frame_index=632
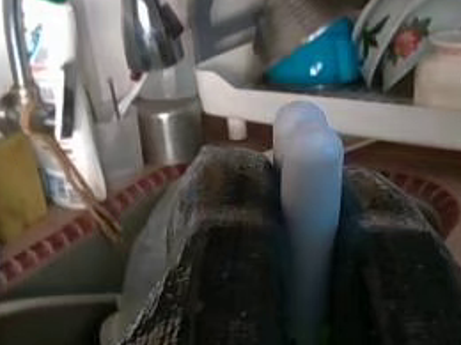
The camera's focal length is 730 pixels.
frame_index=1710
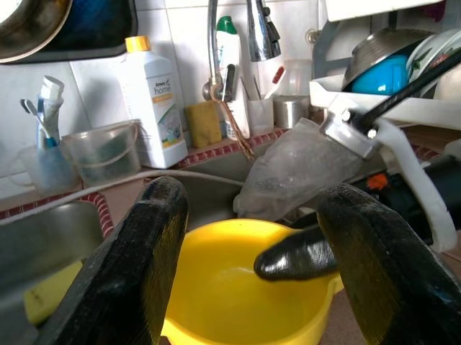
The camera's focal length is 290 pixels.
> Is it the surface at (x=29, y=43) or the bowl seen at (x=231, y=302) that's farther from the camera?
the surface at (x=29, y=43)
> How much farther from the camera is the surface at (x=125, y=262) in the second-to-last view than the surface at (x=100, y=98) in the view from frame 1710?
23.0 centimetres
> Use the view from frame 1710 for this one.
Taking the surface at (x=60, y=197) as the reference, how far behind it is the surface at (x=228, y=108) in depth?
approximately 12.6 centimetres
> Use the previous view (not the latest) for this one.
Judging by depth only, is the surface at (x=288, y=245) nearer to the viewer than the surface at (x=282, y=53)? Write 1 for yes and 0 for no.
1
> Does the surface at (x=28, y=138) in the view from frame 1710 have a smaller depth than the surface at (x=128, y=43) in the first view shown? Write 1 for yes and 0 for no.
1
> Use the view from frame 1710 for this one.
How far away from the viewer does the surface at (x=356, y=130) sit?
approximately 16.1 centimetres
